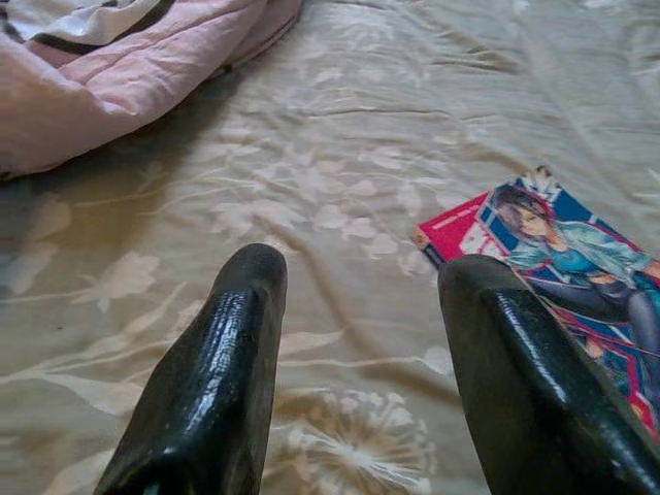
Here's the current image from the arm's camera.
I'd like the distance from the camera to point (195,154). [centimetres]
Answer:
Approximately 34.6cm
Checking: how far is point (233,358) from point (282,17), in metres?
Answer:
Approximately 0.482m
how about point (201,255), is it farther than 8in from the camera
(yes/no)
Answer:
Yes
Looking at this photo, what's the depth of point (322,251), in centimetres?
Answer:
Approximately 30.4cm
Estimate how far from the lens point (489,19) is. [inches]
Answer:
Approximately 21.0in
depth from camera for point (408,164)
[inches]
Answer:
Approximately 14.4in
